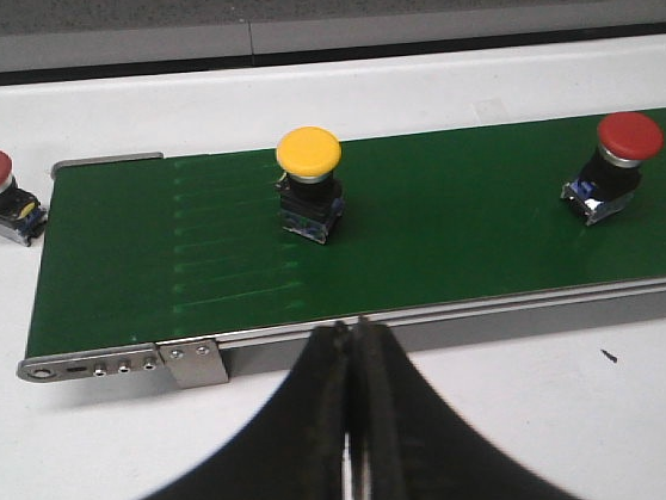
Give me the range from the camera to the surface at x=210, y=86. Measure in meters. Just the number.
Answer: 0.576
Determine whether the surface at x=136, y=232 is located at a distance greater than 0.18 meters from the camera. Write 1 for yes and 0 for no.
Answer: 1
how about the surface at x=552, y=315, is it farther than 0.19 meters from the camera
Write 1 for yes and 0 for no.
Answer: 1
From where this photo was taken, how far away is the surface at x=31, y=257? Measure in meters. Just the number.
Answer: 0.469
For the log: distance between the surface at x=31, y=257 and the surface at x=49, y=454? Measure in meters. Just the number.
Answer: 0.159
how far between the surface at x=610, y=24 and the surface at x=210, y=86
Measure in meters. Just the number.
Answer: 0.426
